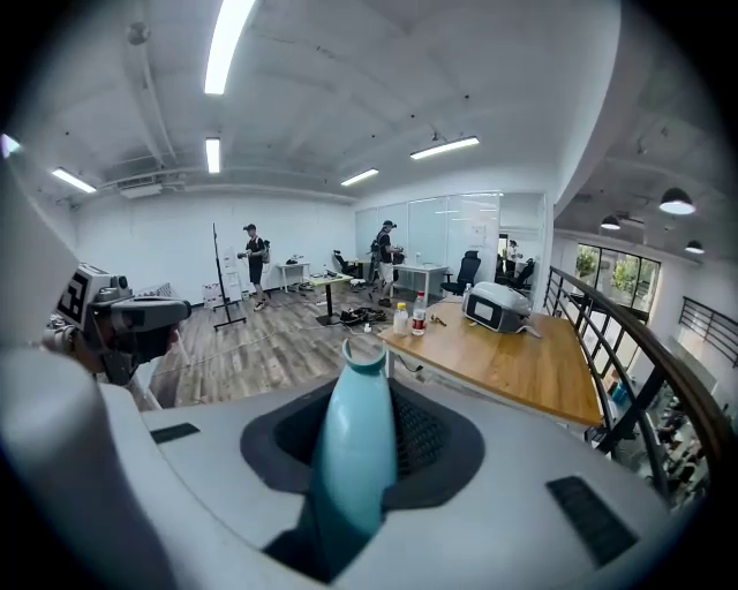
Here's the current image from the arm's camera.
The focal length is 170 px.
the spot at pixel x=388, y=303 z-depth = 3.67 m
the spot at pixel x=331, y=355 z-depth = 1.97 m
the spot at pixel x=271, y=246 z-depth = 4.47 m
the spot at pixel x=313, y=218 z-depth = 5.09 m
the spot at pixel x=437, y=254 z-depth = 4.02 m
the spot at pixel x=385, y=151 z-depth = 3.74 m
